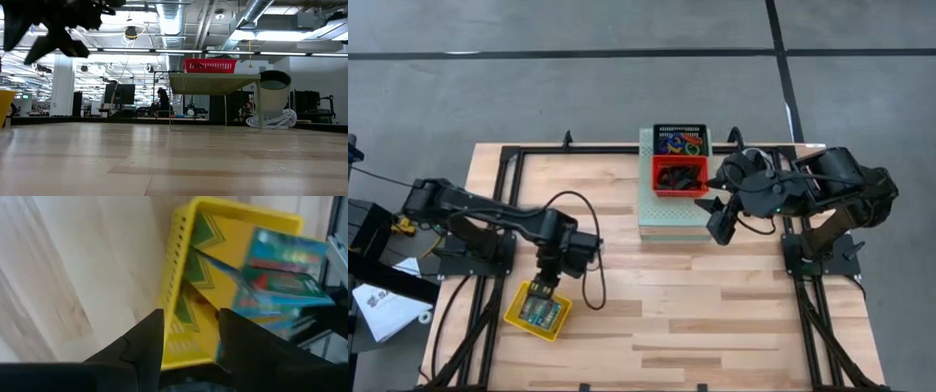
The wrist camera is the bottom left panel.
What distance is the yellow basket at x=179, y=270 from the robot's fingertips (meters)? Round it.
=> 0.06
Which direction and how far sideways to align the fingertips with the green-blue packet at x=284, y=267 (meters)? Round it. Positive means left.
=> -0.06
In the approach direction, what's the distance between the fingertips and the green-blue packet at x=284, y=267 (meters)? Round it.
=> 0.04
